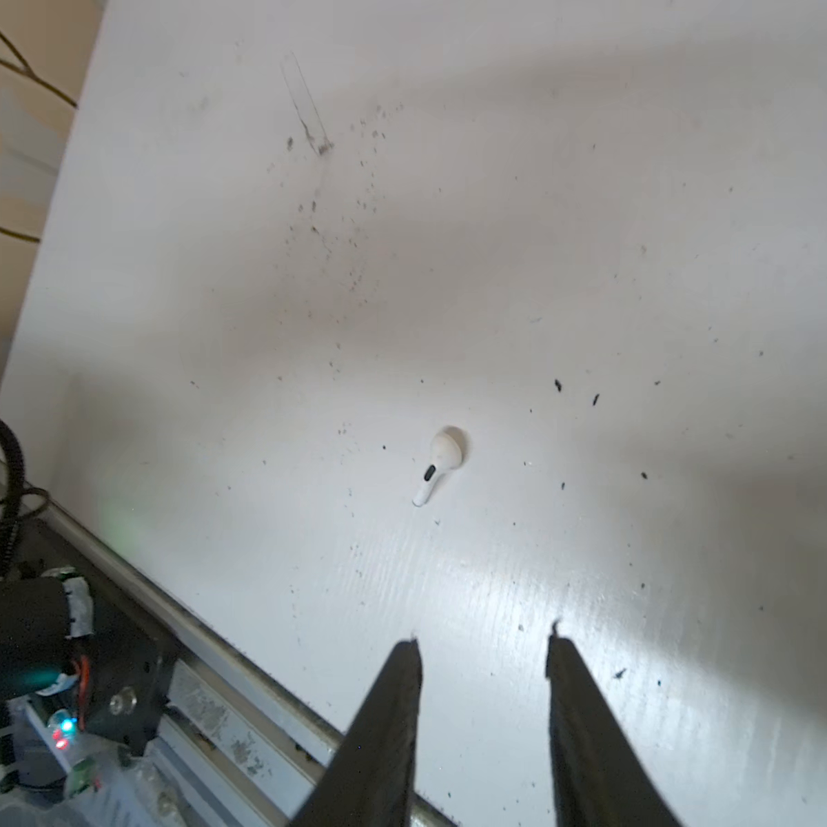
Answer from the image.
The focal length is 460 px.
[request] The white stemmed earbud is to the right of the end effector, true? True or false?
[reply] False
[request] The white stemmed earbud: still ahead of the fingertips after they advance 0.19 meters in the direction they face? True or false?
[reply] False
